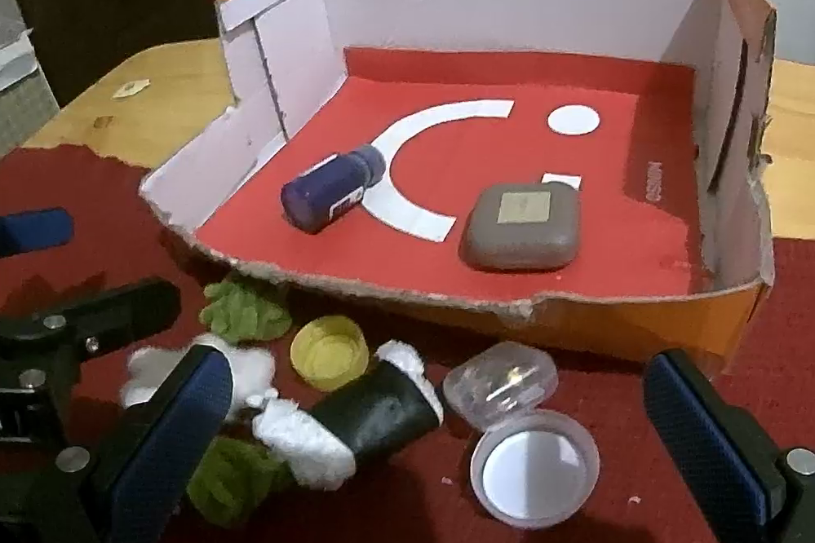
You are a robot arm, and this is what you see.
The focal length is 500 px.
Operator: For the log: distance between the blue bottle at pixel <336, 183> and the box at pixel <445, 54>? Measure in centimetres.
Robot: ~14.9 centimetres.
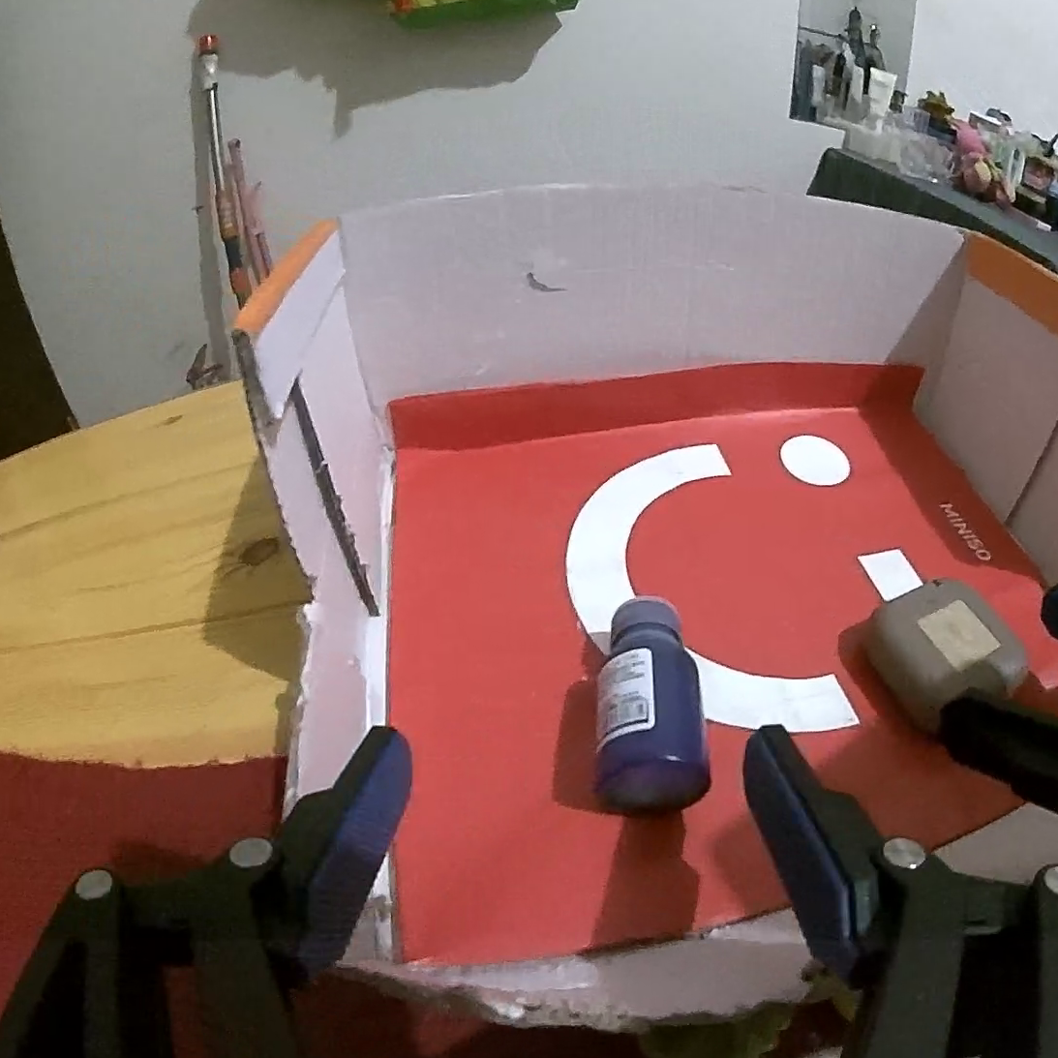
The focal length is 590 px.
Operator: For the log: distance between the dark blue bottle at pixel <652, 755> and the cardboard box at pixel <566, 291>? Measure in centimetres.
Robot: ~17.2 centimetres.
